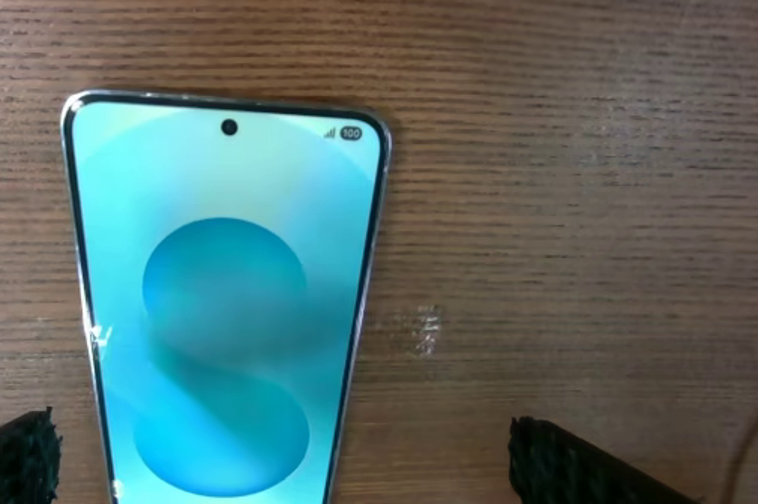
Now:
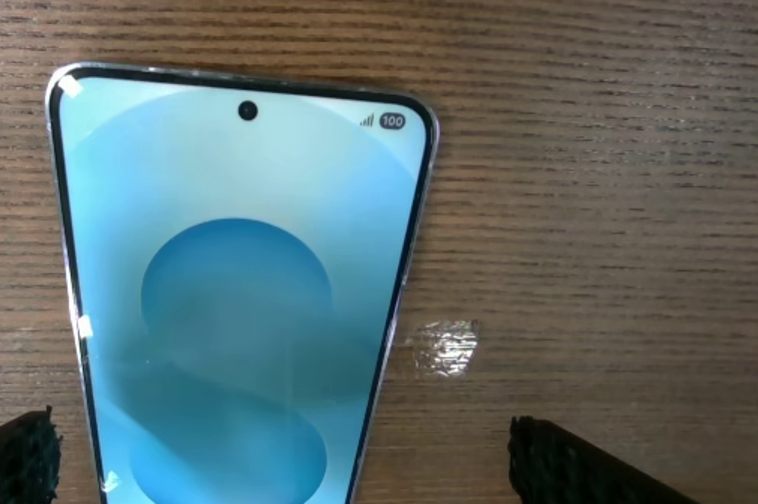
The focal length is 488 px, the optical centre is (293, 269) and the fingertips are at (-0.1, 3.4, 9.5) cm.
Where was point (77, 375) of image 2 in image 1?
[87, 360]
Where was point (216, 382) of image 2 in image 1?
[209, 364]
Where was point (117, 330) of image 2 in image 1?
[122, 319]
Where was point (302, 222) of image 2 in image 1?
[277, 221]
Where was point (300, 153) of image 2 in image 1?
[274, 162]
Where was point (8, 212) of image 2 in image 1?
[27, 216]
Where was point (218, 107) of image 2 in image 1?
[204, 125]
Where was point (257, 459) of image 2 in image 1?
[247, 434]
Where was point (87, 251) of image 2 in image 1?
[96, 250]
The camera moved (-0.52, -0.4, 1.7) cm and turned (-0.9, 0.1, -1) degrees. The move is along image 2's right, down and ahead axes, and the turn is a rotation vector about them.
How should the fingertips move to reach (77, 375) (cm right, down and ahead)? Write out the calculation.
Match in image 1: (87, 360)
Lens distortion: small
With the camera's turn undone = (87, 360) rotated by (0.9, -0.1, 1) degrees = (85, 349)
Disparity in y = 349 − 375 = -26 px
Pixels from centre = 349 − 269 = 80 px
Depth = (focal length × move down − pixels from centre × move ahead) / disparity = (488 × (-0.4) − 80 × 1.7) / (-26) = (-195.2 − 136) / (-26) = -331.2 / (-26) = 12.7 cm
Right of the camera = (x − centre x) × depth / focal length = (77 − 293) × 12.7 / 488 = -5.6 cm
Down from the camera = (y − centre y) × depth / focal length = (375 − 269) × 12.7 / 488 = 2.8 cm
From the fingertips = (right, down, depth) − fingertips = (-5.6, 2.8, 12.7) − (-0.1, 3.4, 9.5) = (-5.5, -0.6, 3.2) cm
If I closed now, would that point be between the fingertips? no
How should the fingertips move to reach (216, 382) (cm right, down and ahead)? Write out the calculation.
Match in image 1: (209, 364)
Lens distortion: small
With the camera's turn undone = (209, 364) rotated by (0.9, -0.1, 1) degrees = (207, 355)
Disparity in y = 355 − 382 = -27 px
Pixels from centre = 355 − 269 = 86 px
Depth = (focal length × move down − pixels from centre × move ahead) / disparity = (488 × (-0.4) − 86 × 1.7) / (-27) = (-195.2 − 146.2) / (-27) = -341.4 / (-27) = 12.6 cm
Right of the camera = (x − centre x) × depth / focal length = (216 − 293) × 12.6 / 488 = -2.0 cm
Down from the camera = (y − centre y) × depth / focal length = (382 − 269) × 12.6 / 488 = 2.9 cm
From the fingertips = (right, down, depth) − fingertips = (-2.0, 2.9, 12.6) − (-0.1, 3.4, 9.5) = (-1.9, -0.5, 3.1) cm
If I closed now, would that point be between the fingertips? no
